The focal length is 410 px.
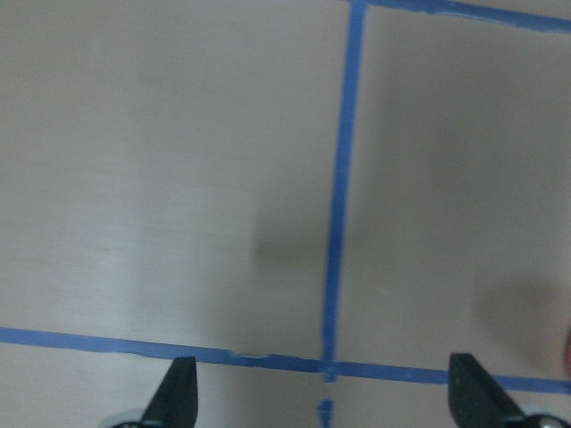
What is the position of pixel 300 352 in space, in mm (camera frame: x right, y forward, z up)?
(9, 286, -95)

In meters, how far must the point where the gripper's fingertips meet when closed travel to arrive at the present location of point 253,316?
0.13

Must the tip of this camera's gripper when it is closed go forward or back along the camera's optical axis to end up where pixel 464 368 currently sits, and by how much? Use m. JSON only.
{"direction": "back", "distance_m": 0.028}

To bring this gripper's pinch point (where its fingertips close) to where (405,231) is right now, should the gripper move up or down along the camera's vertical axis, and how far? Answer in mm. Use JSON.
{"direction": "up", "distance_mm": 47}

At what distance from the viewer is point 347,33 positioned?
26.9 cm

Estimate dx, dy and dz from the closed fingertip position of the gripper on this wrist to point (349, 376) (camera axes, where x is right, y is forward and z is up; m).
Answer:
(0.030, 0.127, -0.054)

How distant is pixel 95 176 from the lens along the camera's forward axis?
276 mm

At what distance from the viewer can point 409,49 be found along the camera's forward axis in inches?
10.65

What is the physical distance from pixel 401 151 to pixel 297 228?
0.09 m

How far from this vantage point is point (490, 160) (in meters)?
0.28

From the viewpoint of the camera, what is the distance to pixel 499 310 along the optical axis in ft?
0.93

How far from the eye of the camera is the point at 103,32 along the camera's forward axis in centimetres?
26.9

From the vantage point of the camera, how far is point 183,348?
28.5 cm

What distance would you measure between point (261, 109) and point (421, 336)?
189 millimetres

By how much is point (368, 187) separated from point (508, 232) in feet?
0.33

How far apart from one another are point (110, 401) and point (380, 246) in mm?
216

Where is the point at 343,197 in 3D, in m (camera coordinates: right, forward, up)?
(0.038, 0.278, 0.012)

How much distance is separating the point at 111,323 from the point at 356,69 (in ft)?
0.78

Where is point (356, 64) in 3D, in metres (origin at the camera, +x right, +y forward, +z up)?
(0.045, 0.271, 0.099)

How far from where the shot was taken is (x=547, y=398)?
11.37 inches

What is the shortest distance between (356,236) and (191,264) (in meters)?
0.11

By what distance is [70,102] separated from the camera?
0.894ft
